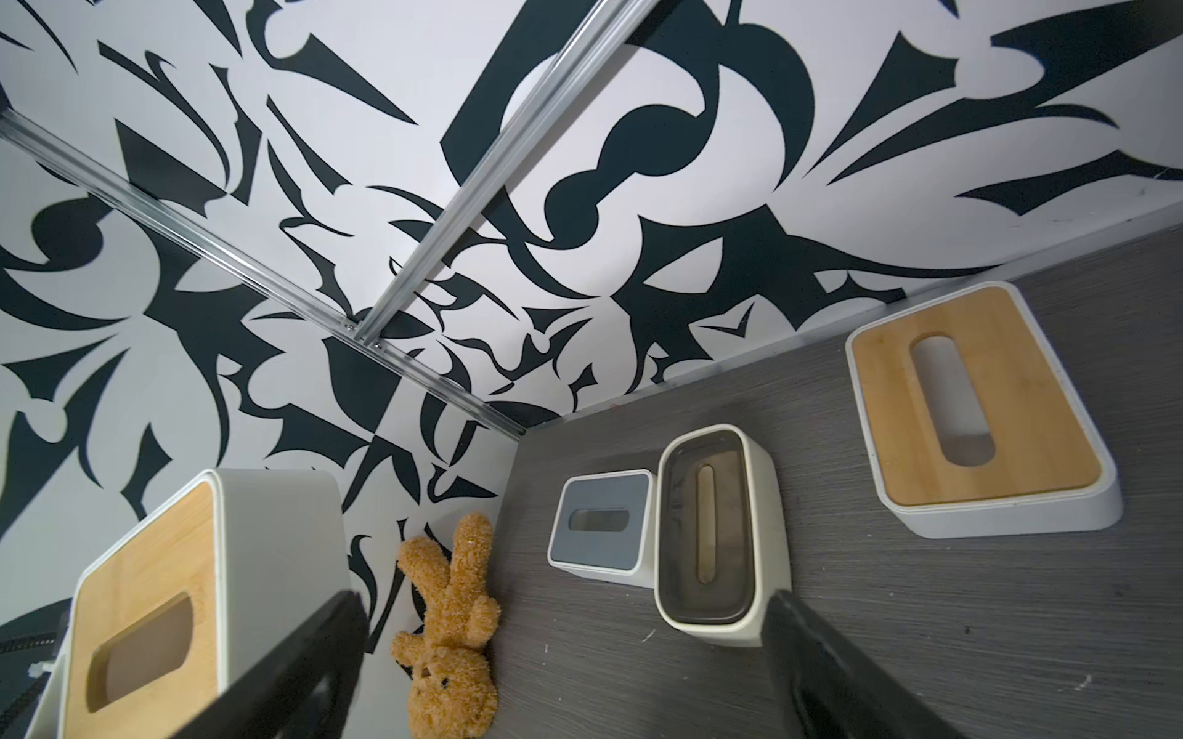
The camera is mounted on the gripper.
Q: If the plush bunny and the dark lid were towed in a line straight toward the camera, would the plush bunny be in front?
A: No.
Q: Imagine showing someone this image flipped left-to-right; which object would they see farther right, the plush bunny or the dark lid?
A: The plush bunny.
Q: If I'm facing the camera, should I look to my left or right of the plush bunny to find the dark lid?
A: Left.
